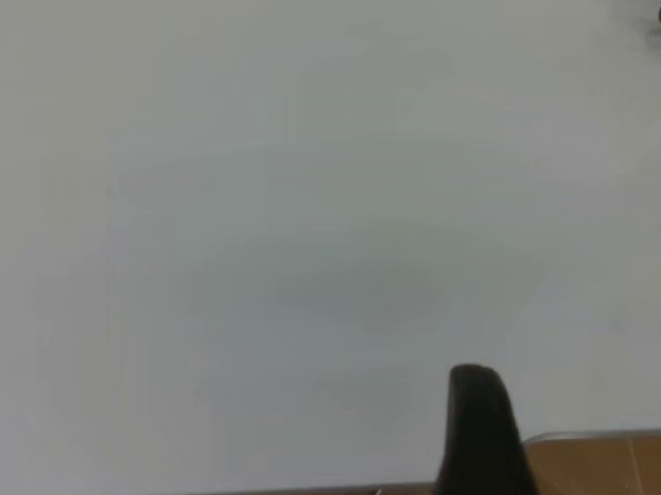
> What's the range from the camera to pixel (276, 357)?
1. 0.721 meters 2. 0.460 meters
2
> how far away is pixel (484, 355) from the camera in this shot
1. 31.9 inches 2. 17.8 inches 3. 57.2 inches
2
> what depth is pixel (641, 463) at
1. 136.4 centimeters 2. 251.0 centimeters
1
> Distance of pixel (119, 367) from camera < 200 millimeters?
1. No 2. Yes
1
